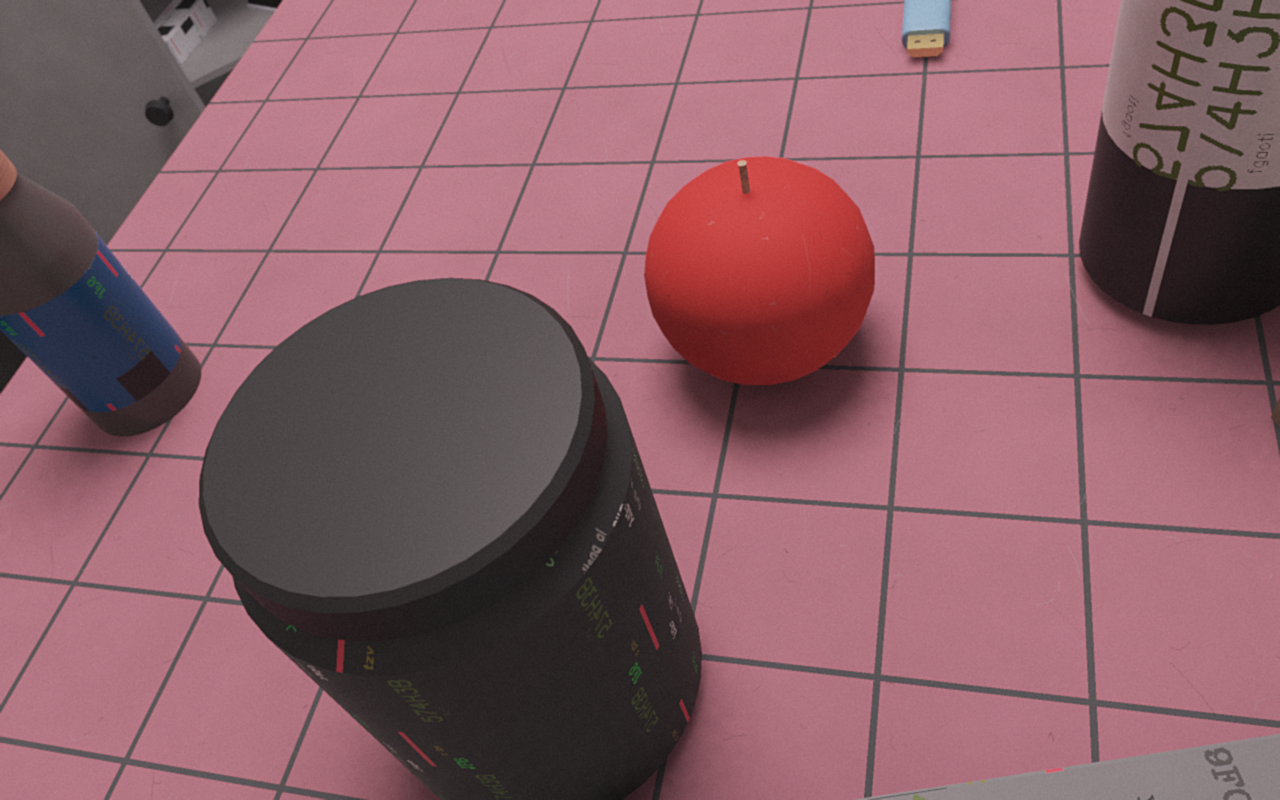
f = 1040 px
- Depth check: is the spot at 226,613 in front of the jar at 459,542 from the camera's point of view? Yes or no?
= no
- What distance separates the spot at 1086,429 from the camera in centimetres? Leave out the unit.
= 30.4
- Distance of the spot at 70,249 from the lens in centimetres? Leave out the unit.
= 33.1
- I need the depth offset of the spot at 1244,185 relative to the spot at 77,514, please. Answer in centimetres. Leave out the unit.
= -9.2
